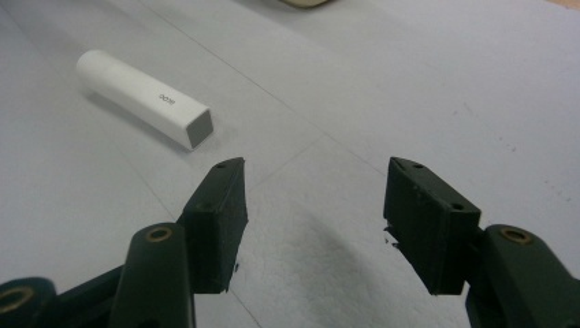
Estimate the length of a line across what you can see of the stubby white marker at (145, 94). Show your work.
True size: about 2.2 cm
Opposite edges: (134, 114), (155, 80)
Size in pixels = sqrt((155 - 134)^2 + (114 - 80)^2) = 40 px
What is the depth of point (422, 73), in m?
0.213
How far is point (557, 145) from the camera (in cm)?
17.4
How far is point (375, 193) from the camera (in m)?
0.149
